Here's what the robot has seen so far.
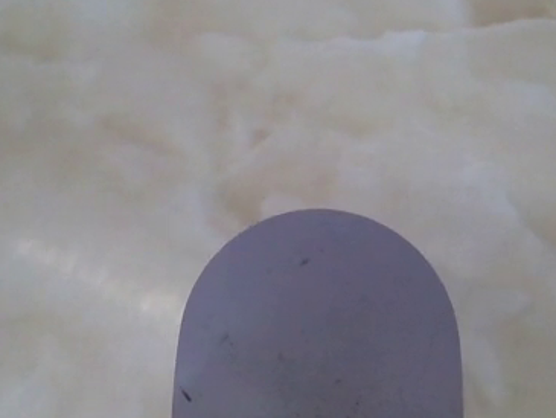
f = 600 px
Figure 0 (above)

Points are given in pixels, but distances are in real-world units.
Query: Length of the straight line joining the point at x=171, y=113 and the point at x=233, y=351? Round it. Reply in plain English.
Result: Just about 9 cm.
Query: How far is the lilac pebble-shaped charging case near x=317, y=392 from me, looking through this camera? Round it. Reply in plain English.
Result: The lilac pebble-shaped charging case near x=317, y=392 sits about 8 cm away.
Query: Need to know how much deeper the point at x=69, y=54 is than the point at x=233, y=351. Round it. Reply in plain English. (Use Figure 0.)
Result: 8 cm more distance.
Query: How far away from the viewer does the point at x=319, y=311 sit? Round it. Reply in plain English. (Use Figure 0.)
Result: 8 cm.
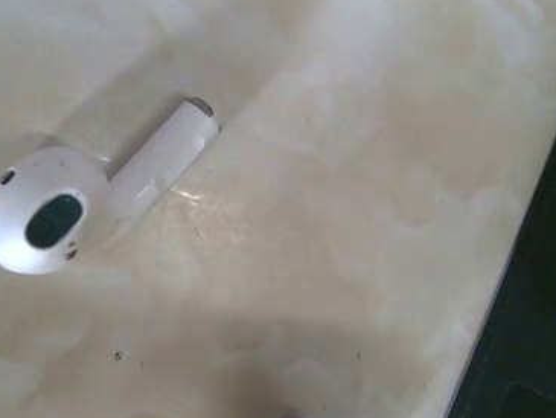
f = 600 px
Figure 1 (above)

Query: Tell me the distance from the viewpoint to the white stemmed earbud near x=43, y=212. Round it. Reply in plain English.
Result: 6 cm, roughly.
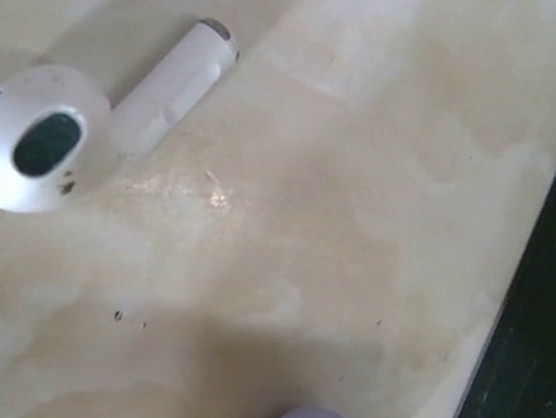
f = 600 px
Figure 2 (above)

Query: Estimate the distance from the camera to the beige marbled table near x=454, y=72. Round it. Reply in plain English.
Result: 10 cm from the camera.
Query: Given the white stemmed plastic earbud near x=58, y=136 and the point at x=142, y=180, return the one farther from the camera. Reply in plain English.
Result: That's the point at x=142, y=180.
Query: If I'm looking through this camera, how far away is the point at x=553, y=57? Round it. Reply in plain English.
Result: Approximately 11 cm.
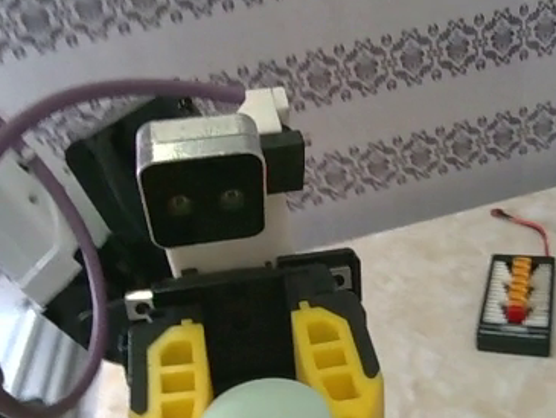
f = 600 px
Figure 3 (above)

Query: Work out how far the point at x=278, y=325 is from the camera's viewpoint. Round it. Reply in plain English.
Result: Somewhere near 24 cm.
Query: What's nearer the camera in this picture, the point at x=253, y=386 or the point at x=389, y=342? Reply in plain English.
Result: I'd say the point at x=253, y=386.
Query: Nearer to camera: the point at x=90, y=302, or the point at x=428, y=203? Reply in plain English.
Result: Pretty sure it's the point at x=90, y=302.
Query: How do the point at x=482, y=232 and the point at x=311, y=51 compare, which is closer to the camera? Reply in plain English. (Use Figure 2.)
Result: Going with the point at x=311, y=51.
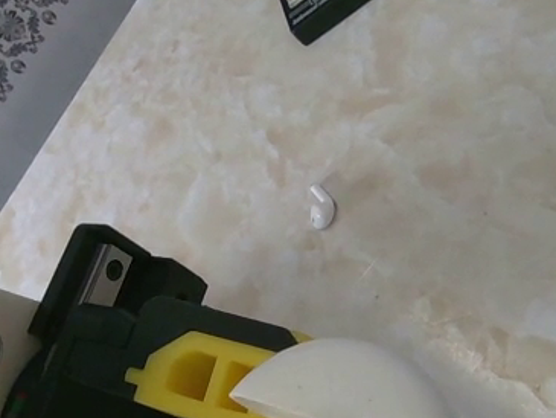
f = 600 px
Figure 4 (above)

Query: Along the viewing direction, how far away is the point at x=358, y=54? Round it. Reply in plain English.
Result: I'd say 41 cm.
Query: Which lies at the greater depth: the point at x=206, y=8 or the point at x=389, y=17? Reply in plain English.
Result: The point at x=206, y=8 is farther.
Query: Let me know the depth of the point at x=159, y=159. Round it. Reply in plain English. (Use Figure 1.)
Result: Maybe 8 cm.
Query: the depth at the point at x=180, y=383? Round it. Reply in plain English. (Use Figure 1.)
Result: 9 cm from the camera.
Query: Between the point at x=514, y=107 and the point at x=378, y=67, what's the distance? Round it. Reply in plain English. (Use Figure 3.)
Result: They're about 20 cm apart.
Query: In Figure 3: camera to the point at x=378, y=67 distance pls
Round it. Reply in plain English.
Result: Around 76 cm.
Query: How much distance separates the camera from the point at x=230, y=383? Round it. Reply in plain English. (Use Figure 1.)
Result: 10 cm or so.
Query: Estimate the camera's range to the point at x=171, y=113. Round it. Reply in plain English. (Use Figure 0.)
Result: 16 cm from the camera.
